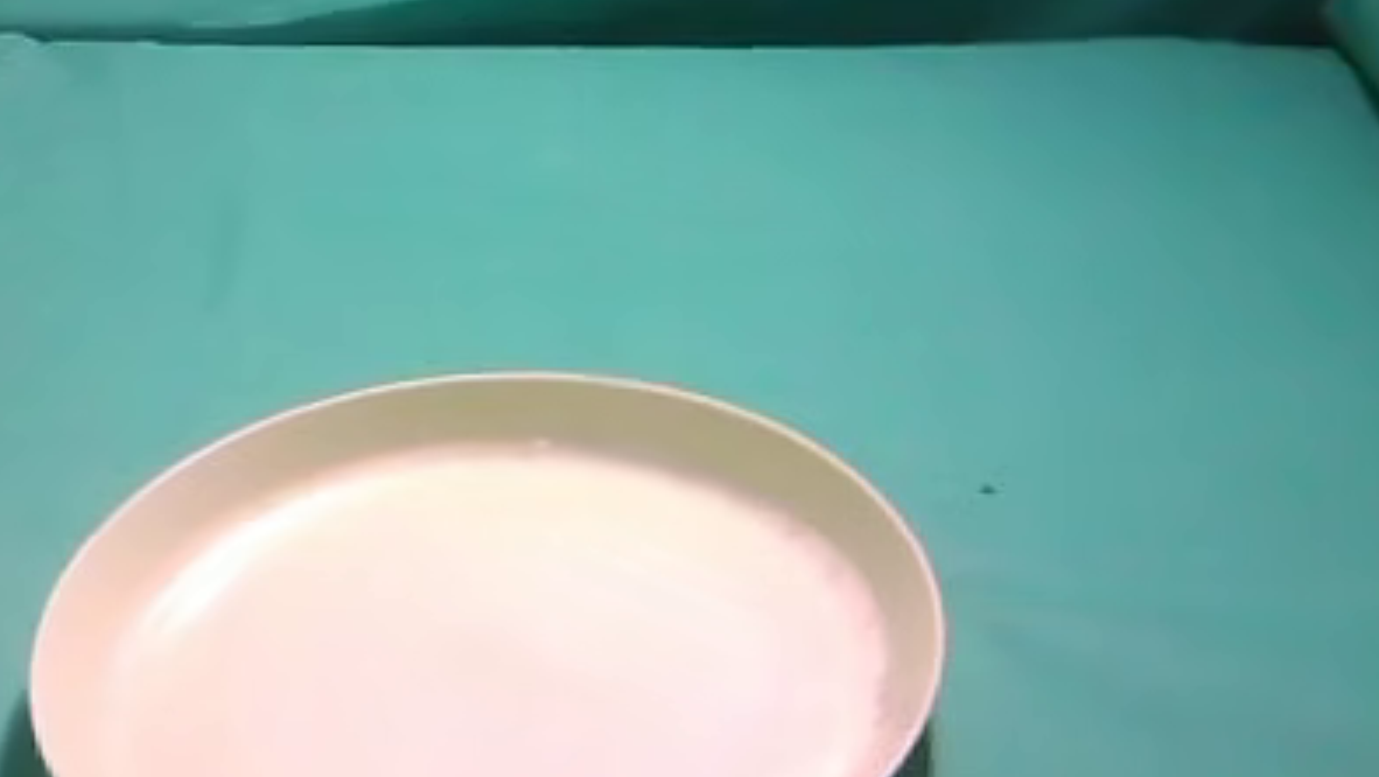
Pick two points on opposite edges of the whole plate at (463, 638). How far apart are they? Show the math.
True size ≈ 17.7 cm
Opposite edges: (33, 710), (941, 614)
Size in pixels = √((941 - 33)² + (710 - 614)²) = 913 px
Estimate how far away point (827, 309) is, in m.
0.489
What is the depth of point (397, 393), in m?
0.417
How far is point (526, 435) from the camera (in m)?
0.421
